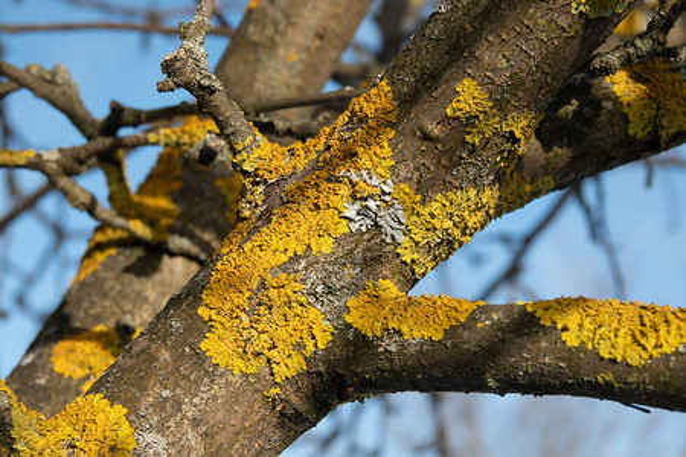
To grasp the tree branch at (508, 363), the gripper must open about 40 millimetres.
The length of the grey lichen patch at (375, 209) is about 43 millimetres.
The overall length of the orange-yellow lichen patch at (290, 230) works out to 161 millimetres.
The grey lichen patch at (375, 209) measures 29 millimetres across.
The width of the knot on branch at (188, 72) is 23 millimetres.
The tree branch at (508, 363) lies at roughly 430 millimetres from the camera.
